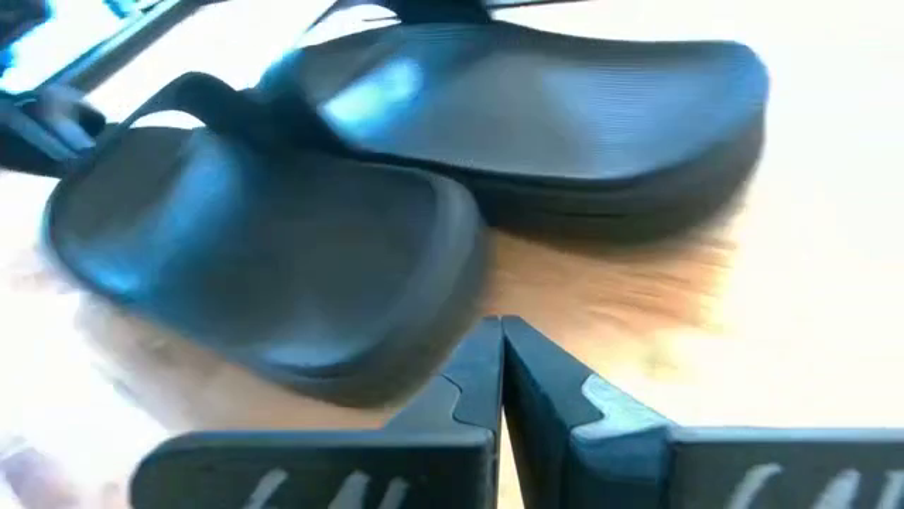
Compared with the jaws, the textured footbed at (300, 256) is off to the left.
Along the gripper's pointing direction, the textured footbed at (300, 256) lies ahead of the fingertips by 5.8 centimeters.
